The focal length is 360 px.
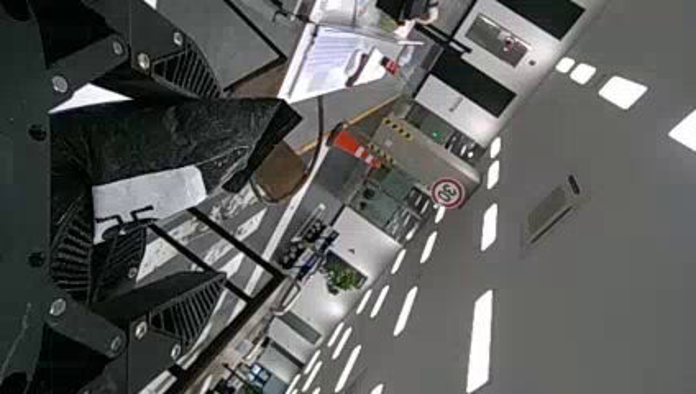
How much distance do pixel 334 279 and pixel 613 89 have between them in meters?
7.019

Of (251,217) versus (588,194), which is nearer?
(588,194)

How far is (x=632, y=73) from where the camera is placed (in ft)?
14.106

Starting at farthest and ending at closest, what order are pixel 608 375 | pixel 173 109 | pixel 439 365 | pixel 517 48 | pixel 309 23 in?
pixel 517 48
pixel 439 365
pixel 608 375
pixel 309 23
pixel 173 109

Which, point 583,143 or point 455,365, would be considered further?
point 583,143

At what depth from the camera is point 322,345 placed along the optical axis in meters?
8.989

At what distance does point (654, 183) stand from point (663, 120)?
0.851 m

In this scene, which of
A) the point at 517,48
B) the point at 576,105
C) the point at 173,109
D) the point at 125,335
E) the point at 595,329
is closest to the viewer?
the point at 125,335

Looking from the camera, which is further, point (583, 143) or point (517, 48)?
point (517, 48)

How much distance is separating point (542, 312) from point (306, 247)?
17.668 ft

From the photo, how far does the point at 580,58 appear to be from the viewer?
260.26 inches

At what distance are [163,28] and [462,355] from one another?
13.630ft

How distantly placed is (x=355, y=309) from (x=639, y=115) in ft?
24.541

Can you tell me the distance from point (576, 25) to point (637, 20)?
2.332 meters

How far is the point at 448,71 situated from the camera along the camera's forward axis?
27.131ft

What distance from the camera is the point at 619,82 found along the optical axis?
14.581 ft

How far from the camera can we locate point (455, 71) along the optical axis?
8247 millimetres

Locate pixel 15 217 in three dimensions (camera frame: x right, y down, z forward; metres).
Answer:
(-0.077, 0.005, 0.081)

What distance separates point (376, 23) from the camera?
125.8 centimetres

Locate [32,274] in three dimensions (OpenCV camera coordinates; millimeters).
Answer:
(-78, 20, 87)

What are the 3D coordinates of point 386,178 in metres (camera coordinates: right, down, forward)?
(0.978, -0.444, 9.232)

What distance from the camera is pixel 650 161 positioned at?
113.49 inches

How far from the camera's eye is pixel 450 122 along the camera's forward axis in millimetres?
8697
